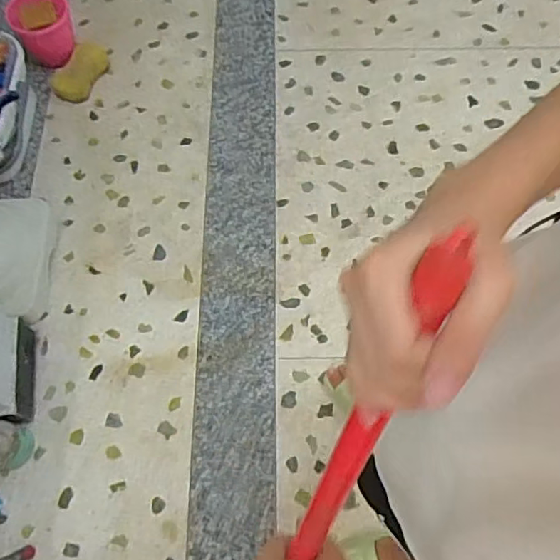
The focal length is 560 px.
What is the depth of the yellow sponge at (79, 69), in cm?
172.5
